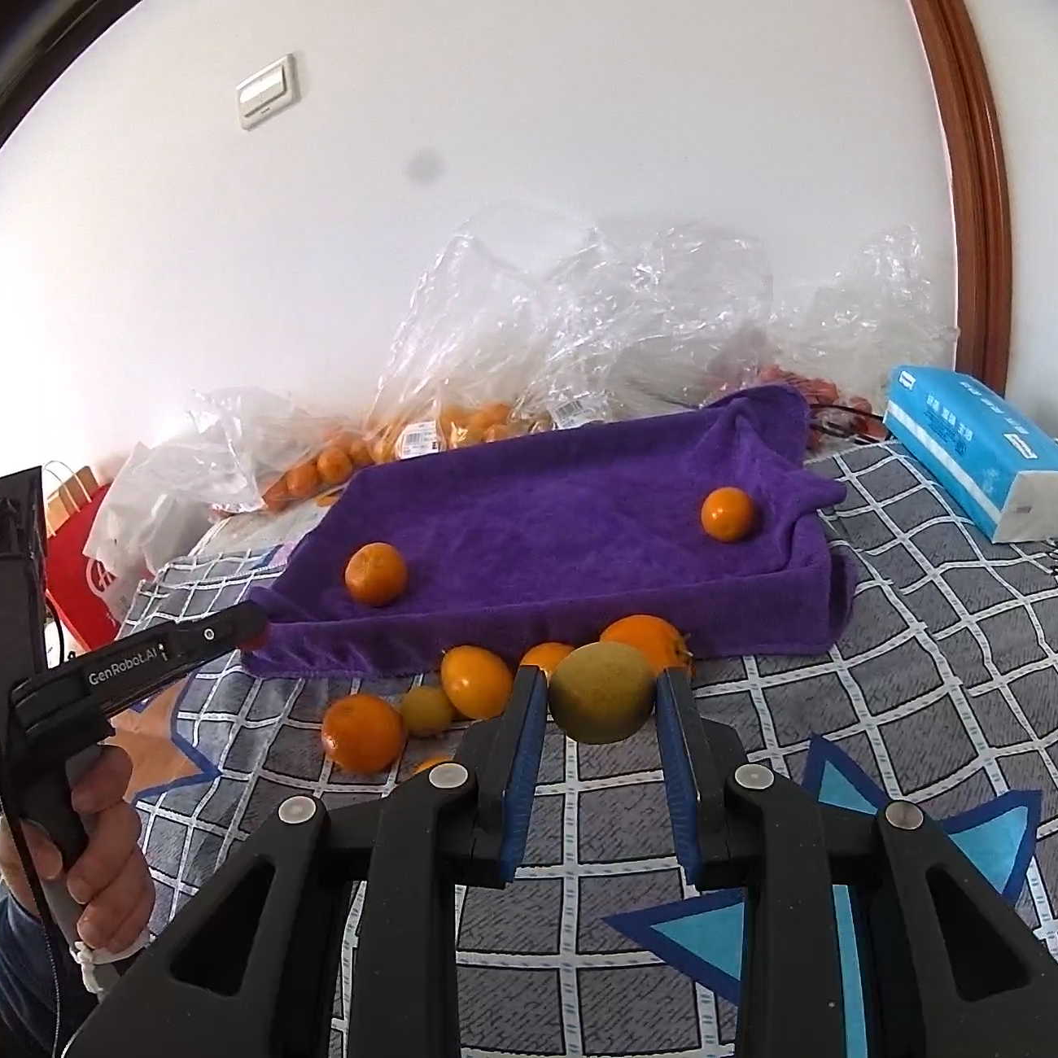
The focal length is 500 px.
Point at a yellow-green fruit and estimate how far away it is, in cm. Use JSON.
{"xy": [602, 688], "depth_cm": 11.7}
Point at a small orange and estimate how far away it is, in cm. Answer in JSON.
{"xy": [729, 512], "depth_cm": 28.4}
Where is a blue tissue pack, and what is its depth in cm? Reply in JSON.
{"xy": [1005, 472], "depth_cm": 22.0}
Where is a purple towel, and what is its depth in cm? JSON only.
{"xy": [539, 538], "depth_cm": 33.1}
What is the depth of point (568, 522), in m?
0.34
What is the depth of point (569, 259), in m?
0.45
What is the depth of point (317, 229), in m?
0.42
